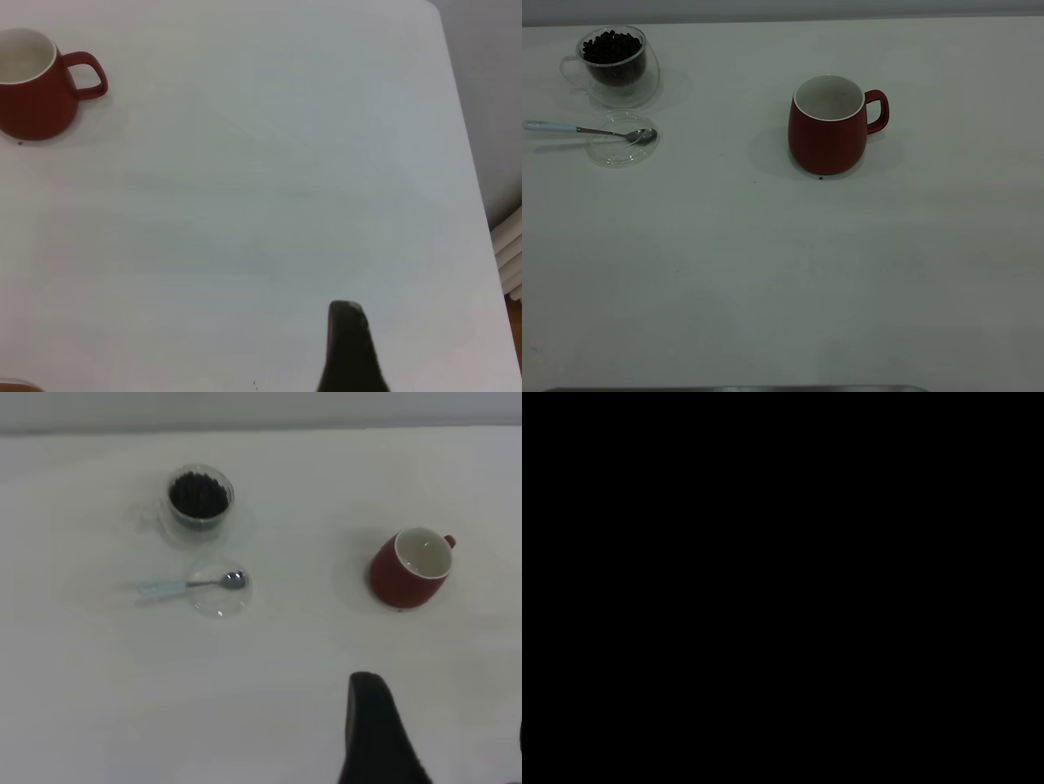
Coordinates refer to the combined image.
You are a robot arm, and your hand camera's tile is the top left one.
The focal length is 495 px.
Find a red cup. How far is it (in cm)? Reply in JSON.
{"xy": [33, 98], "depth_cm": 48.2}
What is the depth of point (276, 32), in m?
0.666
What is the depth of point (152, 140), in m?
0.559
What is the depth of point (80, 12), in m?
0.648
